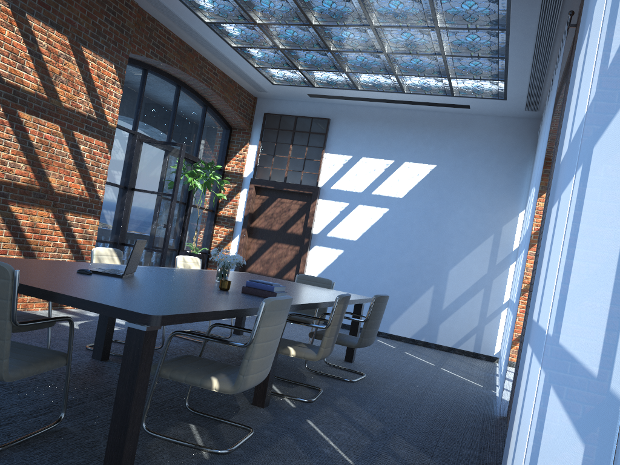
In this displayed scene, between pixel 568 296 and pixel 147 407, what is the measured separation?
2.41 metres

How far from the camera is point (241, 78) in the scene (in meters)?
9.32

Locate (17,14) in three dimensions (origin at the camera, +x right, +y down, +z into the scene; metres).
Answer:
(-2.93, -2.40, 5.38)

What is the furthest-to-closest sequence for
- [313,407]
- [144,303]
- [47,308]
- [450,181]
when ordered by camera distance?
1. [450,181]
2. [47,308]
3. [313,407]
4. [144,303]

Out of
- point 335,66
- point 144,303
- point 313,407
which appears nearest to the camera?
point 144,303

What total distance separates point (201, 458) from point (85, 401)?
3.42 feet

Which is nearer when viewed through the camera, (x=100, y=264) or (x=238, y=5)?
(x=100, y=264)

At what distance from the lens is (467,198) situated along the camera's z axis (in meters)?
8.97

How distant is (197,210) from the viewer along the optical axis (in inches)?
391

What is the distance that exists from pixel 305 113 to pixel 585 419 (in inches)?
373

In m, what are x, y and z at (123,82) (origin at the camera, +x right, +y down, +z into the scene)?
(-2.41, -2.21, 6.92)

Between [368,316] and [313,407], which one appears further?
[368,316]

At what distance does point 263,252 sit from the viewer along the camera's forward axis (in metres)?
10.2

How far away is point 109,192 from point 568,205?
6.87 meters

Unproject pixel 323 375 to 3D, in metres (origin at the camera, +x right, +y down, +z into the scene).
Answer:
(0.13, 1.24, 5.50)

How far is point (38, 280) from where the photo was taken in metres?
2.88

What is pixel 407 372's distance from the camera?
648 cm

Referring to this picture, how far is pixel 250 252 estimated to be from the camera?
1030cm

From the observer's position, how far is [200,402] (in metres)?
3.91

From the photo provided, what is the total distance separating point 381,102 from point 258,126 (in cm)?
247

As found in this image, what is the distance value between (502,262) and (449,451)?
18.1 ft

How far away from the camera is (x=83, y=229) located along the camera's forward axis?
264 inches
